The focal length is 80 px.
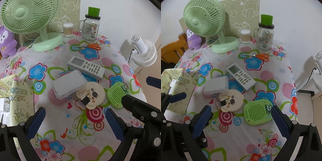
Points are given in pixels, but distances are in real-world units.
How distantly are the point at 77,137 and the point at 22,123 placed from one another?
0.145 meters

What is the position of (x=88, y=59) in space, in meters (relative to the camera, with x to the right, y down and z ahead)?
(0.032, -0.083, 0.286)

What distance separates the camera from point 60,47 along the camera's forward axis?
31.3 cm

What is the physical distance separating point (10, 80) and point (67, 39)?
0.328 meters

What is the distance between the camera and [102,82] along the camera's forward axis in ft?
0.780

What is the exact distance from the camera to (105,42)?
1.236ft

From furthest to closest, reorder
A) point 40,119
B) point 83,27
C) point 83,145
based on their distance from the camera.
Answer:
point 83,27, point 83,145, point 40,119

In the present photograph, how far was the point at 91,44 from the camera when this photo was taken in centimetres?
34.3

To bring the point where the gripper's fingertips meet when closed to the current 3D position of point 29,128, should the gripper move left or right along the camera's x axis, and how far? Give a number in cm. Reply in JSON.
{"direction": "left", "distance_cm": 4.4}

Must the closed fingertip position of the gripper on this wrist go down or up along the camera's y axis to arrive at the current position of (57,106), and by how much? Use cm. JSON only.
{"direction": "down", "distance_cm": 2.3}

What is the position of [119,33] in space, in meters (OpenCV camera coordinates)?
(0.326, -0.399, 0.485)

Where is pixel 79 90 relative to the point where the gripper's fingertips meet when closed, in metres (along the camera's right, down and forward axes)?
(0.006, -0.018, 0.081)

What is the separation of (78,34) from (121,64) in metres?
0.288

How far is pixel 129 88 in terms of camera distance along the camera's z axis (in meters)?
0.237

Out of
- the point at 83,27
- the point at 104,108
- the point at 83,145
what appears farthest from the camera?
the point at 83,27

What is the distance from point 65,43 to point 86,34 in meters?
0.113

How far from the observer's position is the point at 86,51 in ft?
1.021

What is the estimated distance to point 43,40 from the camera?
0.990 ft

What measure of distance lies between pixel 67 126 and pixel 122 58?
1.192ft

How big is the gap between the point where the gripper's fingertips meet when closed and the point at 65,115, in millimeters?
72

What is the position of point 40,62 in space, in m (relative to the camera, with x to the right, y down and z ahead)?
(-0.152, -0.071, 0.259)

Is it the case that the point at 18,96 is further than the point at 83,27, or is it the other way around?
the point at 83,27

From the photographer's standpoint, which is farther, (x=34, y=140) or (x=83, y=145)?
(x=83, y=145)

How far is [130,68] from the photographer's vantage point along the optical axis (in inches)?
11.59

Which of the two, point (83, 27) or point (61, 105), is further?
point (83, 27)

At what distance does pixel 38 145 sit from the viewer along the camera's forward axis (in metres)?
0.121

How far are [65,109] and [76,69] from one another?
0.132 meters
